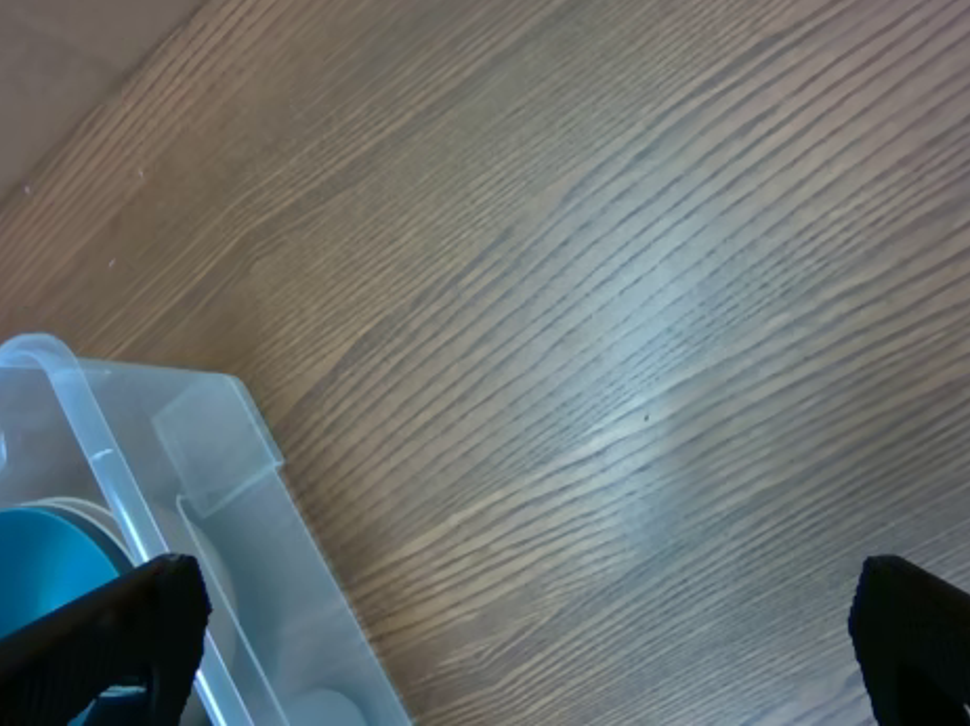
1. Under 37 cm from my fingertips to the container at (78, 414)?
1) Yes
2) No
1
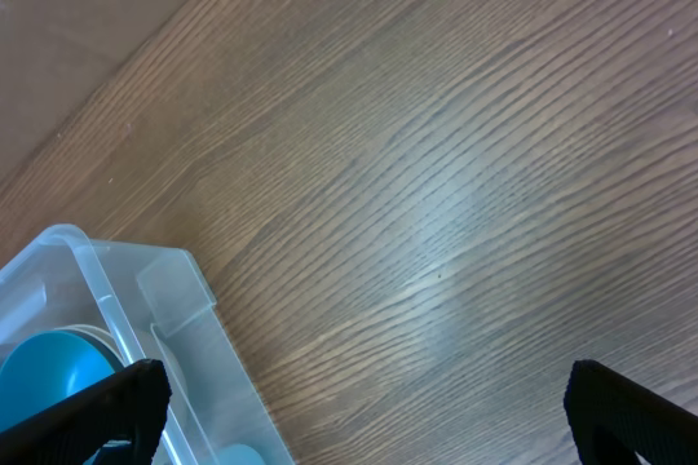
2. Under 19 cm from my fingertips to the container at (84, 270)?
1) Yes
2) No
2
